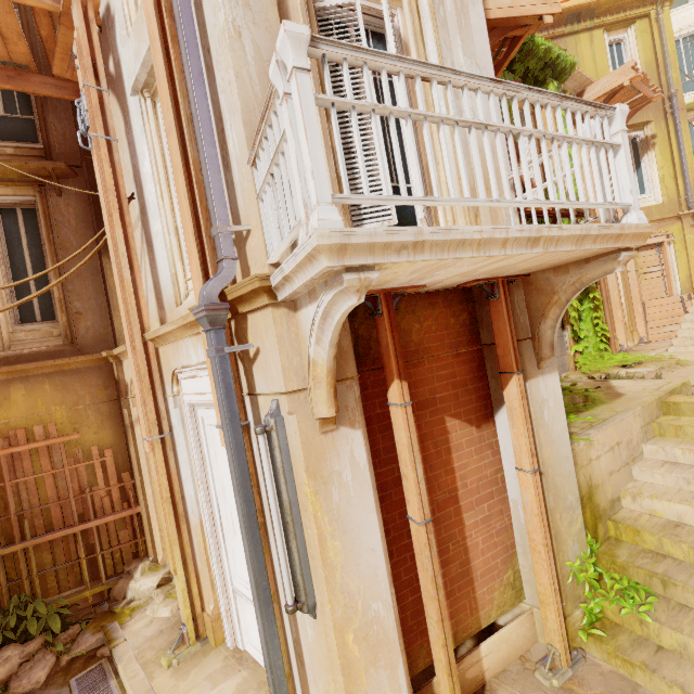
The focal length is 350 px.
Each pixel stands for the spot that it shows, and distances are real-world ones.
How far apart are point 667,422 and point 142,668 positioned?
343 inches

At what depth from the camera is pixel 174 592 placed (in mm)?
6137

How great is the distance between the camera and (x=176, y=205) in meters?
5.13

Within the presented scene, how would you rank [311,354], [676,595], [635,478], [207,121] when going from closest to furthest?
[311,354] → [207,121] → [676,595] → [635,478]

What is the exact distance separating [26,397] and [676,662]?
970 cm

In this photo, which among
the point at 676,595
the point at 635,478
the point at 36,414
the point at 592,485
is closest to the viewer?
the point at 676,595

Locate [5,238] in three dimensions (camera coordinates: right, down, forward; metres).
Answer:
(-6.65, -2.12, 6.77)

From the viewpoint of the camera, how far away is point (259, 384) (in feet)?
10.0

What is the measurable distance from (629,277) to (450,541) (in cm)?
1438

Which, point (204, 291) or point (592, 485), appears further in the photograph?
point (592, 485)

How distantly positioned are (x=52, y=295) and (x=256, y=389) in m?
6.42

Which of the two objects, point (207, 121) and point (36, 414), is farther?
point (36, 414)

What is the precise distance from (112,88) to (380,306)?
6.15 m

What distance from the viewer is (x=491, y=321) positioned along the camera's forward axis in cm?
388

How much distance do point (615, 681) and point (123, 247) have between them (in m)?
7.81

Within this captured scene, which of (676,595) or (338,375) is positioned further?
(676,595)

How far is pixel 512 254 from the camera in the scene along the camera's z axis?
2.46 metres

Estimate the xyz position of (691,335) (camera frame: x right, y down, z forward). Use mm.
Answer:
(11193, -370, 11281)

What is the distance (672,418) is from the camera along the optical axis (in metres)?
5.82

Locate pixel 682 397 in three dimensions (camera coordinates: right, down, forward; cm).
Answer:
(582, 87, 602)

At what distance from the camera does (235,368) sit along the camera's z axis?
10.6ft

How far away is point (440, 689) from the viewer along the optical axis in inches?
128

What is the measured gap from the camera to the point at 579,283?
3525 mm
